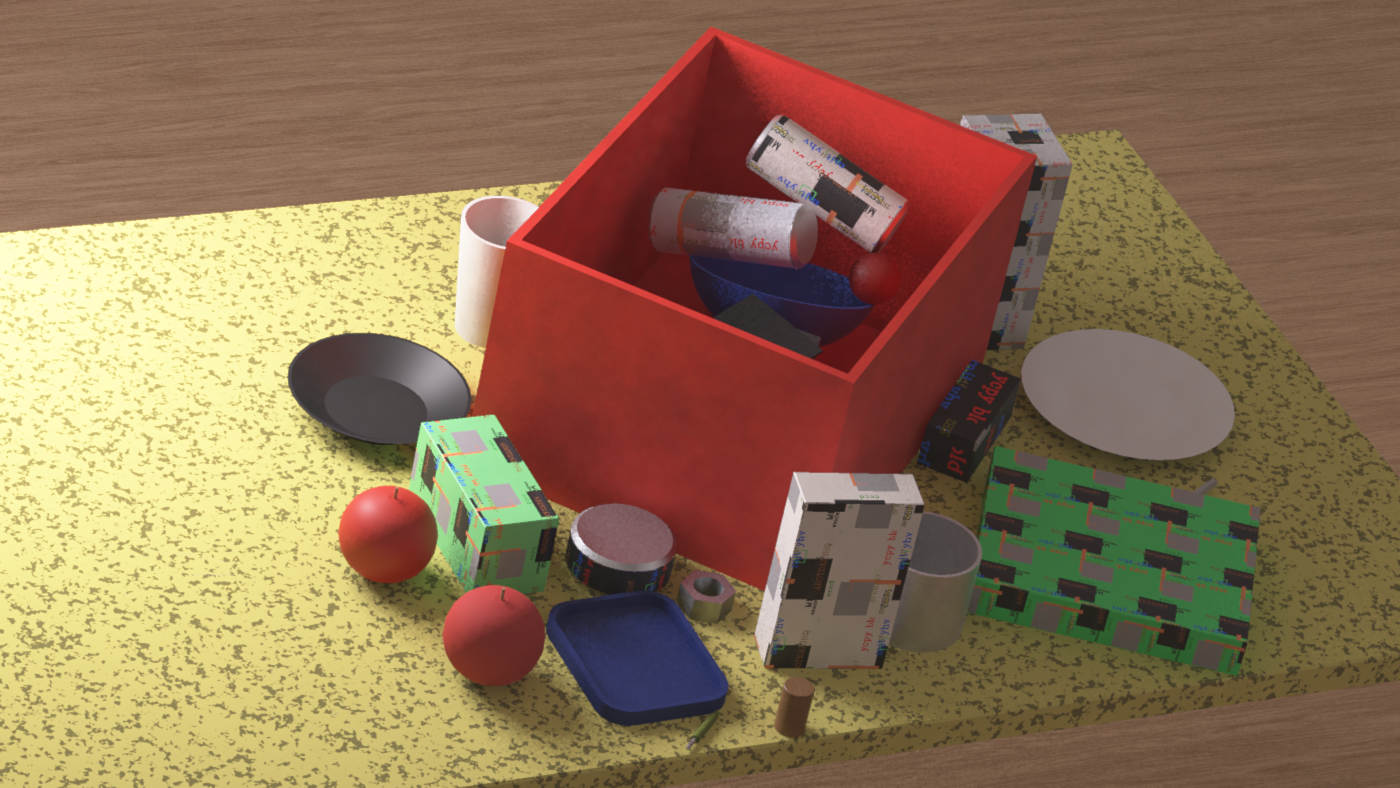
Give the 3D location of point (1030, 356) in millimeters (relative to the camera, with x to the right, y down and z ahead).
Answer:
(280, -32, 4731)

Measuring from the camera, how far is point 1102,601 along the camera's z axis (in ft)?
14.558

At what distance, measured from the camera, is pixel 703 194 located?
460.4 centimetres

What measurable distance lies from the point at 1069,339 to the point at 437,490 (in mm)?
659

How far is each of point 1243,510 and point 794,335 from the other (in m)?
0.401

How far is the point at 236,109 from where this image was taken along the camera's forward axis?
6099 mm

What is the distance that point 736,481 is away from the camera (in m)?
4.384

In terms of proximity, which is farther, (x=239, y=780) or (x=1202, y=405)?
(x=1202, y=405)

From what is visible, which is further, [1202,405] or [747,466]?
[1202,405]

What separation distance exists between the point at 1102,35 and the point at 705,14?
48.4 centimetres

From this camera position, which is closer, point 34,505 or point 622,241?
point 34,505

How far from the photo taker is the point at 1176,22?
260.65 inches

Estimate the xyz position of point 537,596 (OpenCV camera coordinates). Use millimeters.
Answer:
(-127, 158, 4365)

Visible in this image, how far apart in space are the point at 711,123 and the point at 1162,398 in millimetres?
449

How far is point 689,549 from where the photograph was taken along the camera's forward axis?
4435 mm

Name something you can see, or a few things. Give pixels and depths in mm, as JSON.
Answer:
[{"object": "nut", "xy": [706, 596], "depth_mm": 4371}]

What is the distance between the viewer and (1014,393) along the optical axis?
4653 millimetres

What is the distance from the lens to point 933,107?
6.366 m
